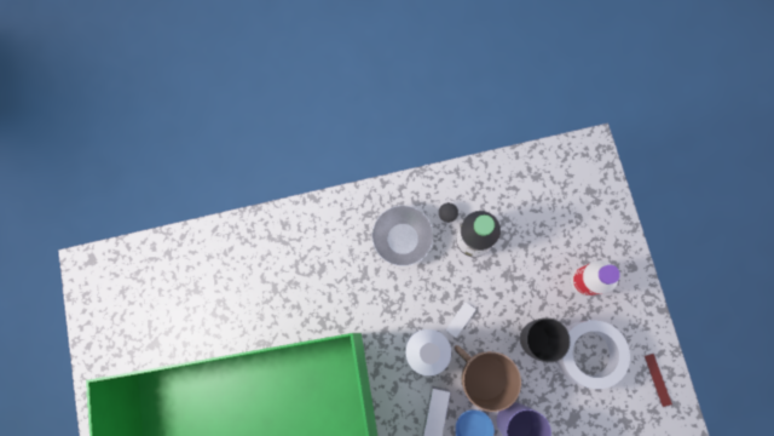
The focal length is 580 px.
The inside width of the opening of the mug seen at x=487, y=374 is 8.7 centimetres.
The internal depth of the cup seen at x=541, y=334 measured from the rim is 10.1 centimetres.
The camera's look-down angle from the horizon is 79°.
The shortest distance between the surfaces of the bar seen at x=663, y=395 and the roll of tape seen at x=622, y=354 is 4.1 centimetres.
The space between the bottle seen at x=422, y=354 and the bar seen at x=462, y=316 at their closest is 1.4 centimetres.
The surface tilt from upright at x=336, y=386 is 90°.
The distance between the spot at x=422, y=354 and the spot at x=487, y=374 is 21.1 centimetres.
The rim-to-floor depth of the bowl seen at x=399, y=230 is 3.7 centimetres.
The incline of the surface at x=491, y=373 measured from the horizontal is 0°.
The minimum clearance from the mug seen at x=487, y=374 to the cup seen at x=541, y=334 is 2.9 centimetres.
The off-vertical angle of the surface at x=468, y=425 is 89°.
